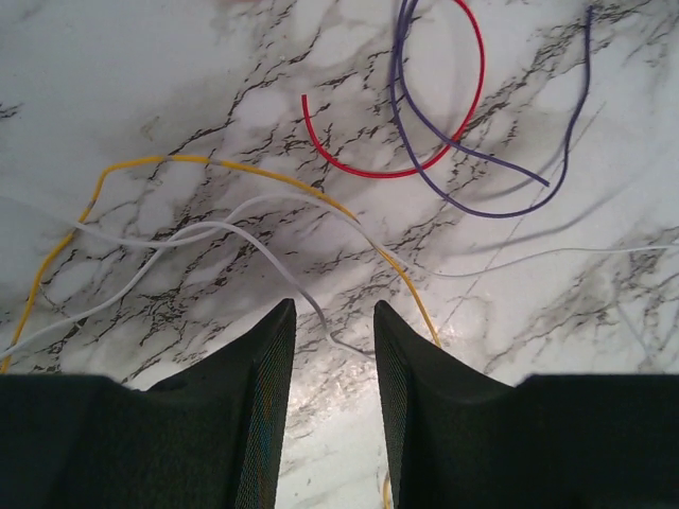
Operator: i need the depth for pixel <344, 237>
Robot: Maybe 17.3 centimeters.
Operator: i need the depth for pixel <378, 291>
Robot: Maybe 18.0 centimeters.
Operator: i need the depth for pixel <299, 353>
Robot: Maybe 17.6 centimeters.
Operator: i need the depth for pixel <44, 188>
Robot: Maybe 14.3 centimeters.
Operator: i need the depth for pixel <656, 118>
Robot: Maybe 20.3 centimeters.
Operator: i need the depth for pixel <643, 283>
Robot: Maybe 21.7 centimeters.
